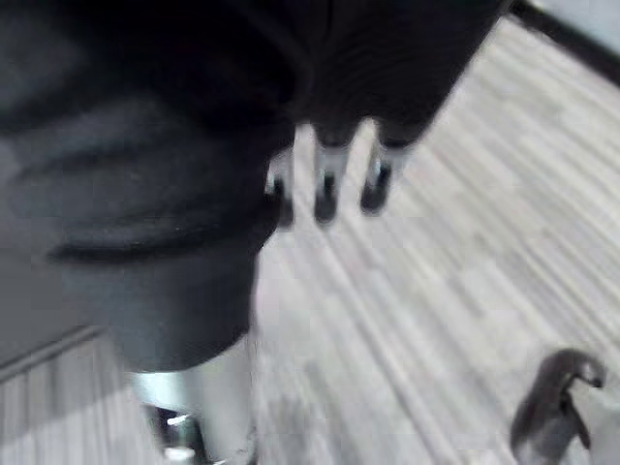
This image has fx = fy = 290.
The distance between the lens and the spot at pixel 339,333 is 0.60 m.
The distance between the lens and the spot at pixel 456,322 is 0.57 m.
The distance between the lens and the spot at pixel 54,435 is 0.64 m.
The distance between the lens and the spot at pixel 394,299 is 0.61 m.
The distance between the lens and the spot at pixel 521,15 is 0.84 m.
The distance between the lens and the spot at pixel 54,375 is 0.70 m.
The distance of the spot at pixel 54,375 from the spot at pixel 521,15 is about 1.59 m.
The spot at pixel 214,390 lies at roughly 0.08 m from the camera.
